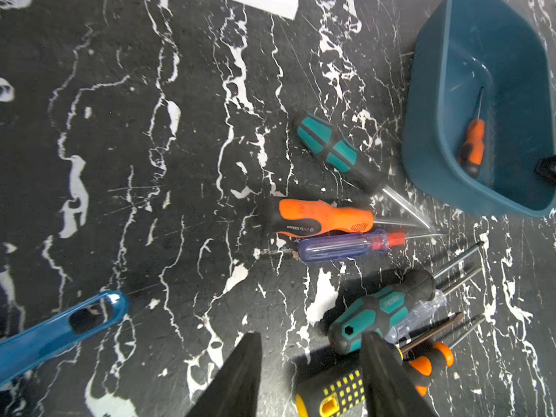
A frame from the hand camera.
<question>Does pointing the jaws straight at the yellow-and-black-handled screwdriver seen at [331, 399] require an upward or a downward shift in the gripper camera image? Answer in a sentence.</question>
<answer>In this camera frame, the fingers aim at the yellow-and-black-handled screwdriver seen at [331, 399] once they move down.</answer>
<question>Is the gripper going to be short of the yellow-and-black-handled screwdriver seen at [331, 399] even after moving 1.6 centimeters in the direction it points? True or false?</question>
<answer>True.</answer>
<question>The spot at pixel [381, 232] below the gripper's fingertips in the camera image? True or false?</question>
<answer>False.</answer>
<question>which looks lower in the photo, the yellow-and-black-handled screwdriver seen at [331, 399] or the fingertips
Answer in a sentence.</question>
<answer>The yellow-and-black-handled screwdriver seen at [331, 399] is lower in the photo.</answer>
